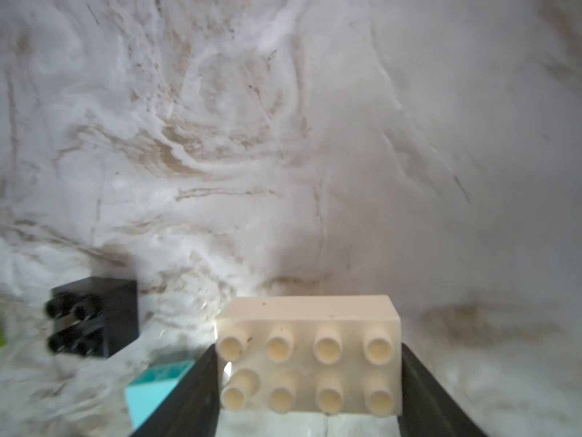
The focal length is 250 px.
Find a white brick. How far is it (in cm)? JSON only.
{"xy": [306, 314], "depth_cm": 8.4}
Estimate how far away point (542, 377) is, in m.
0.11
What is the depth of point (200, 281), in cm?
13.0
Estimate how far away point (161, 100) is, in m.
0.13
